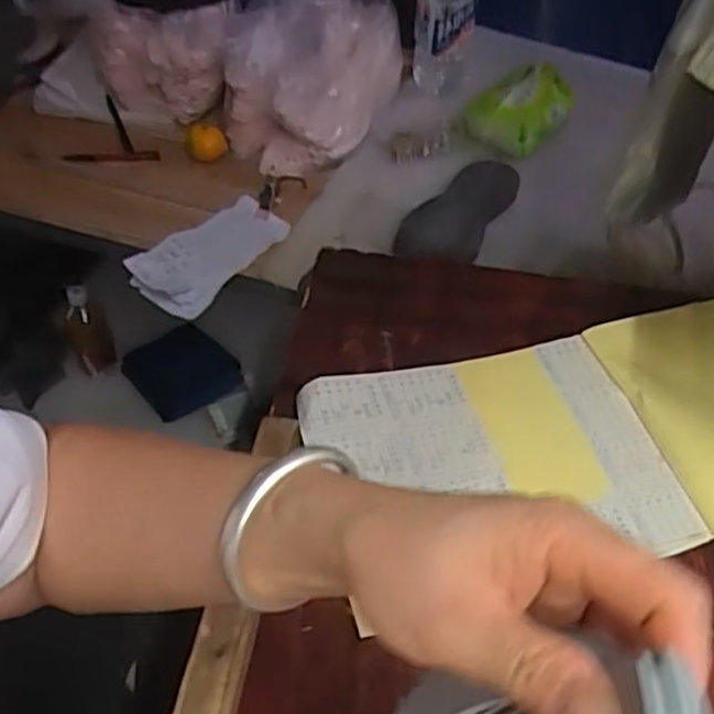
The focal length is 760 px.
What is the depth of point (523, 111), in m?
1.119
